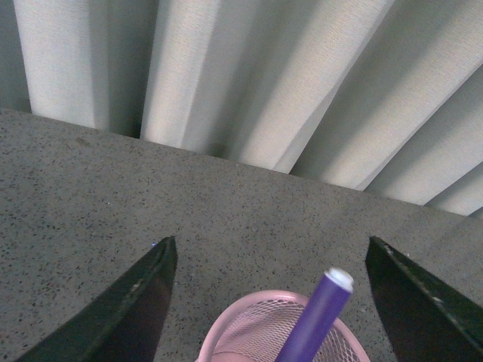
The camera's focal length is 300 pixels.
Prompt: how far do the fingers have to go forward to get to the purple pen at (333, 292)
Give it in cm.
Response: About 1.8 cm

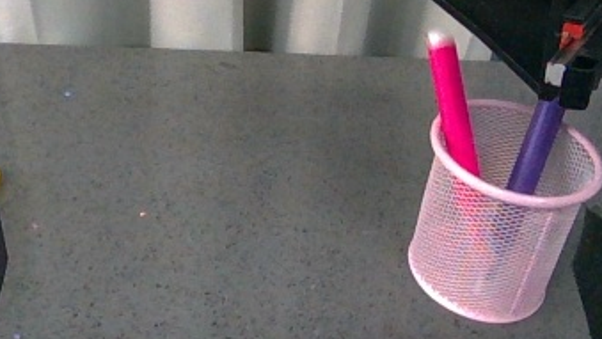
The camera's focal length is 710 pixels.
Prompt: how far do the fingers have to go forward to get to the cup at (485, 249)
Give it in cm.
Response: About 20.5 cm

